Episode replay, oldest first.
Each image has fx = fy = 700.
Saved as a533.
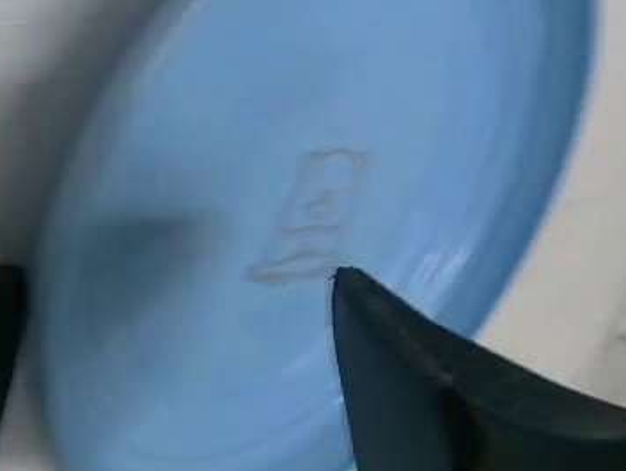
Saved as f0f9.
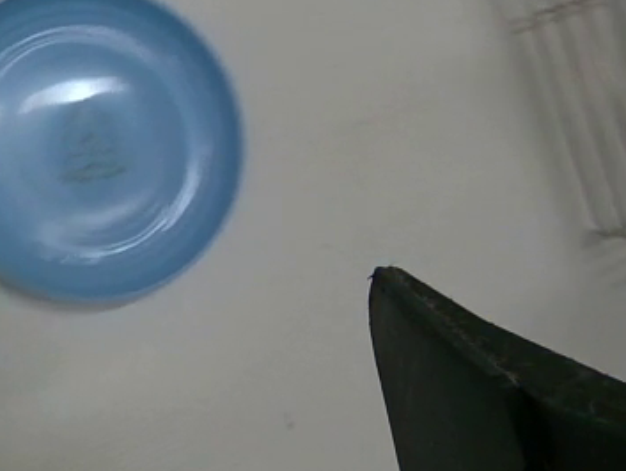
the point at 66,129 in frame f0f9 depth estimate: 41.9 cm.
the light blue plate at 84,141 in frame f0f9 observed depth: 42.4 cm.
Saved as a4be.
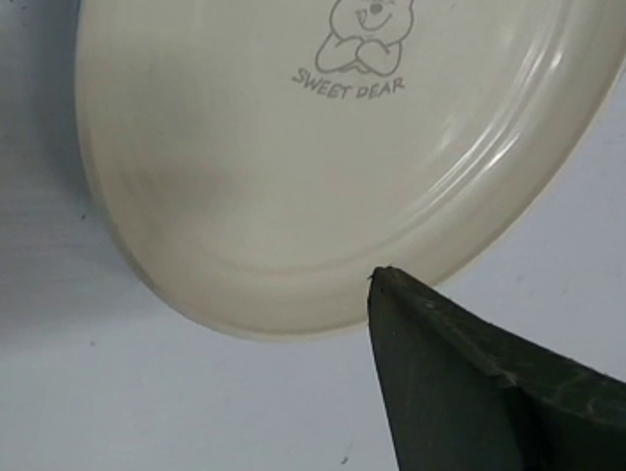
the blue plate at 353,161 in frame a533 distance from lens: 20.9 cm.
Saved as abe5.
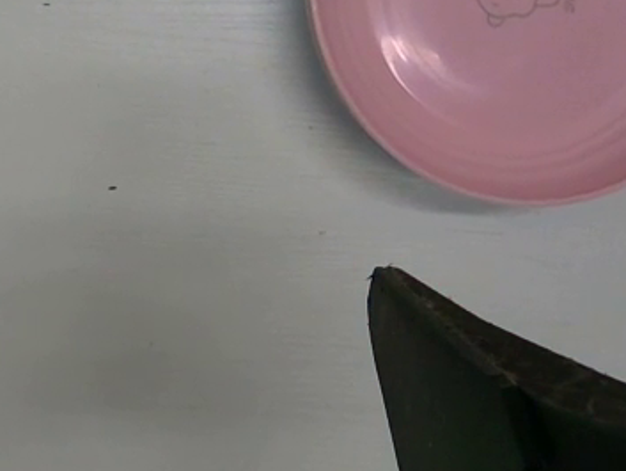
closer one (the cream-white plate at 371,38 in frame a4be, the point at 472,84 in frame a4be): The cream-white plate at 371,38 in frame a4be.
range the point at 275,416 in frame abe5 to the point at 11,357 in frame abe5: 14.7 cm.
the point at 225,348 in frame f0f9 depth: 47.1 cm.
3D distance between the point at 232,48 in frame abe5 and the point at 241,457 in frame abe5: 21.9 cm.
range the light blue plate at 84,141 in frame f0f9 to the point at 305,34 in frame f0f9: 18.7 cm.
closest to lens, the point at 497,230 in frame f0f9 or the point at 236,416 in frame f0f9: The point at 236,416 in frame f0f9.
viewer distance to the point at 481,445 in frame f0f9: 9.6 cm.
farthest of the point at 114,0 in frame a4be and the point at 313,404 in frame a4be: The point at 313,404 in frame a4be.
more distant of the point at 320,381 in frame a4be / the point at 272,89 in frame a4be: The point at 320,381 in frame a4be.
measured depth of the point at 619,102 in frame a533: 34.5 cm.
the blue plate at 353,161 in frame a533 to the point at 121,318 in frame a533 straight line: 8.3 cm.
